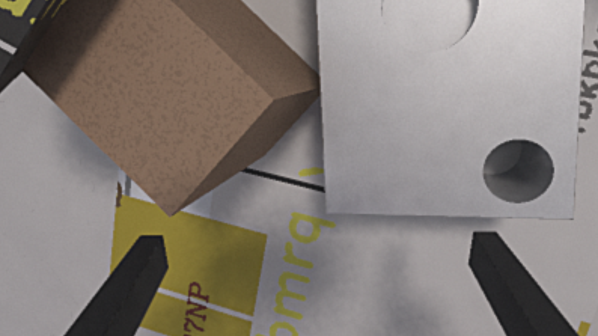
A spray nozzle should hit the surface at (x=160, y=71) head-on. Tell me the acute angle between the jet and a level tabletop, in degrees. 90 degrees
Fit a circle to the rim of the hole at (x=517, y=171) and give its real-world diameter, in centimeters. 2.2 centimeters
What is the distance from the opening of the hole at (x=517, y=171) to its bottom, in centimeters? 3.8 centimeters
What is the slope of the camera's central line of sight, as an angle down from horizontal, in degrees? 70 degrees
